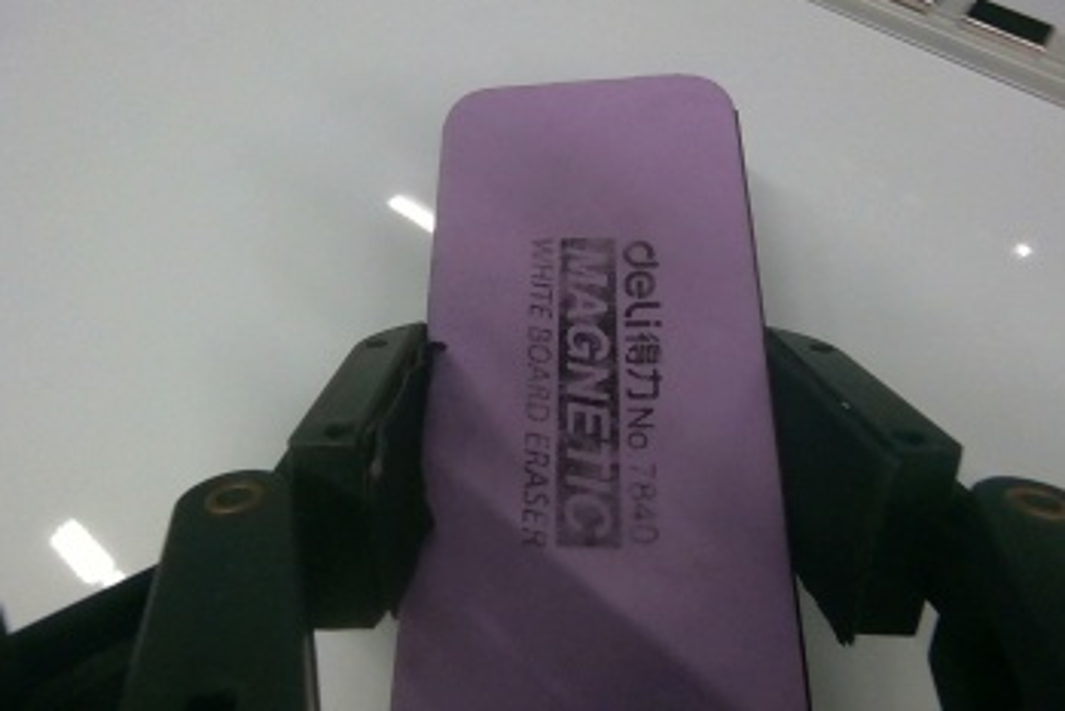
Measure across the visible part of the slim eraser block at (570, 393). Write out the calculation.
Physical size ≈ 4.2 cm
Edges: (431, 393), (767, 393)
Apparent size = 767 - 431 = 336 px
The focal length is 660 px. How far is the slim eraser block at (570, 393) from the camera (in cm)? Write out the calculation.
Depth = focal length * physical size / apparent size = 660 * 4.2 / 336 = 8.2 cm
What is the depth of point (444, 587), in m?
0.079
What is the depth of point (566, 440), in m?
0.082
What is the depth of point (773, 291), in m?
0.130
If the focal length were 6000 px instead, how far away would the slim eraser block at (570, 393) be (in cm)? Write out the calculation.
Depth = focal length * physical size / apparent size = 6000 * 4.2 / 336 = 75.0 cm
